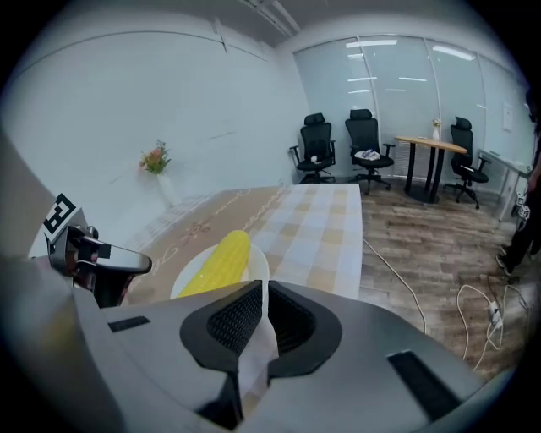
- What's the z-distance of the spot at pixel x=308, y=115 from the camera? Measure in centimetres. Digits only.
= 181
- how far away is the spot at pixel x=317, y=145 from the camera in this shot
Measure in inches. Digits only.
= 73
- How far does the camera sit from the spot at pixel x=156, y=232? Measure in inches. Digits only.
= 16
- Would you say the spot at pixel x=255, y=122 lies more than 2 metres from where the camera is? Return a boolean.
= False
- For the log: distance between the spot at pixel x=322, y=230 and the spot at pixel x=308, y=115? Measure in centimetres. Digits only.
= 248
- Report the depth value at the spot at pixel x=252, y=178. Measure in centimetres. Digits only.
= 125
